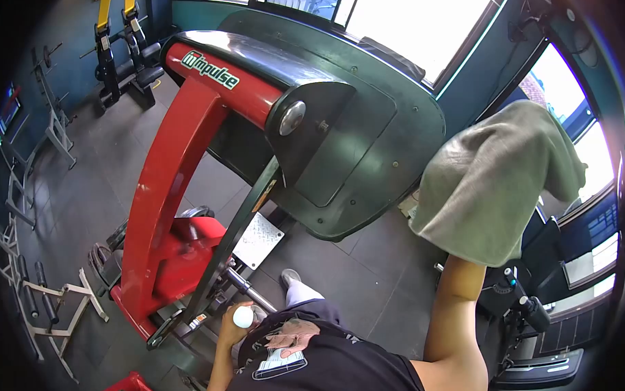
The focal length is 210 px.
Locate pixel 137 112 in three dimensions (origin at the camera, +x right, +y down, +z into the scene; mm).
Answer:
(-2042, -974, 1686)

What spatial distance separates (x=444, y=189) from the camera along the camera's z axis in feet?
1.15

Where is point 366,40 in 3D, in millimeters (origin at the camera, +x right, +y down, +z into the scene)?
(378, -1086, 1144)

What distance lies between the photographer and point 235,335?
0.41m

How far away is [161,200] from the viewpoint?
30.0 centimetres

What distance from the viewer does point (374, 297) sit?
1520 millimetres

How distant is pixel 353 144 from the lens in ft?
1.66

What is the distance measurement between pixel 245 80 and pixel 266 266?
53.62 inches

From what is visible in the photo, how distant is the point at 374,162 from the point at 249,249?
38.53 inches

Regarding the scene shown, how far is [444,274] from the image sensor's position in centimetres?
31.9

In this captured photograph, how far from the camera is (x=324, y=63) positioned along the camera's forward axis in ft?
1.50

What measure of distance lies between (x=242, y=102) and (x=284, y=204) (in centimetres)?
37.9

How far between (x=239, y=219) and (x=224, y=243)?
0.07 metres

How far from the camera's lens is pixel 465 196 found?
228 mm

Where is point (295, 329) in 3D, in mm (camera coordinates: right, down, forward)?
(-37, 290, 389)

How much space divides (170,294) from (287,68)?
78.2 centimetres

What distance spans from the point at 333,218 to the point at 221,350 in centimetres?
46.0

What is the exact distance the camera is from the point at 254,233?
1.25 m
